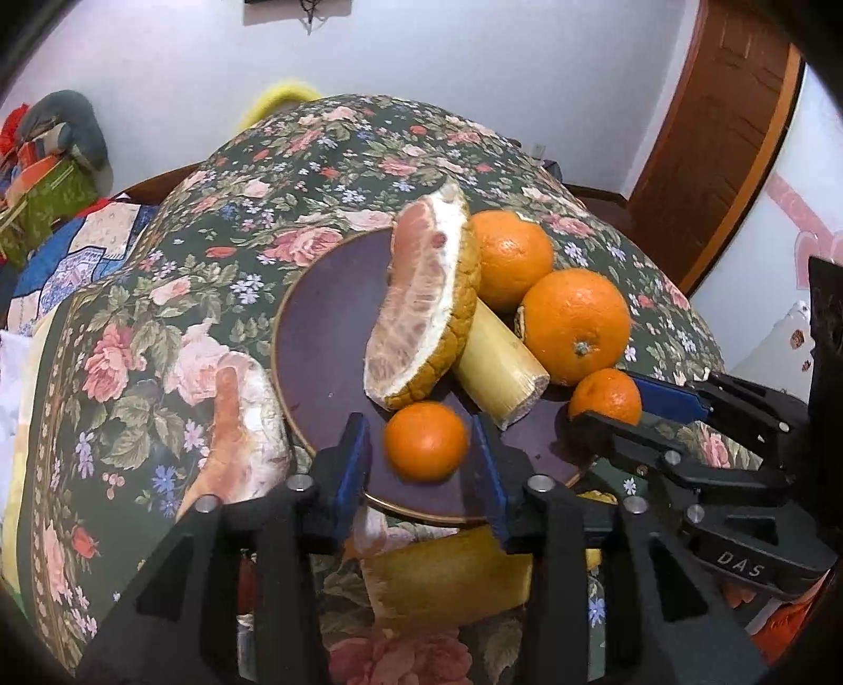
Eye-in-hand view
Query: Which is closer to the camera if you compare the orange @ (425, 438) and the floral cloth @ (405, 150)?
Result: The orange
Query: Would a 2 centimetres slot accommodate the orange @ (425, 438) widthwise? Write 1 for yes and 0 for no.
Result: 0
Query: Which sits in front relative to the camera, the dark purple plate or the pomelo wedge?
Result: The pomelo wedge
